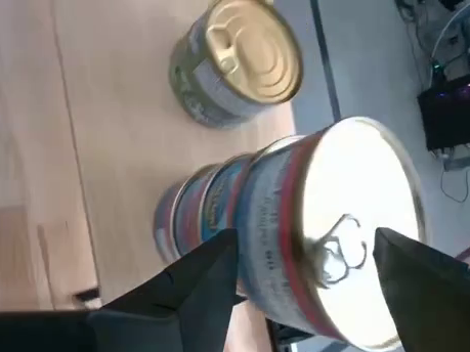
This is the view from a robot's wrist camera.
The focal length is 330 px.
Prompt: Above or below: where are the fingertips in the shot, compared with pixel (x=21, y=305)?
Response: The fingertips appear above pixel (x=21, y=305) in the shot.

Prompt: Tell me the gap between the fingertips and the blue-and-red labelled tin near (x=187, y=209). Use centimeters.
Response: 10.2 centimeters.

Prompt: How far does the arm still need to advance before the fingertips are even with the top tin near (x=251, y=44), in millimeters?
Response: I'd say 159 millimeters.

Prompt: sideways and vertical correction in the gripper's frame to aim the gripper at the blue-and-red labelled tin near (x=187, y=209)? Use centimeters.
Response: It's 6.3 centimeters left and 2.4 centimeters down in the gripper's frame.

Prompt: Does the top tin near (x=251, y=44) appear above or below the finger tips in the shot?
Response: In the shot, the top tin near (x=251, y=44) is above the finger tips.

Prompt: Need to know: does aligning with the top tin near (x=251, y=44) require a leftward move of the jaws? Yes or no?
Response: yes

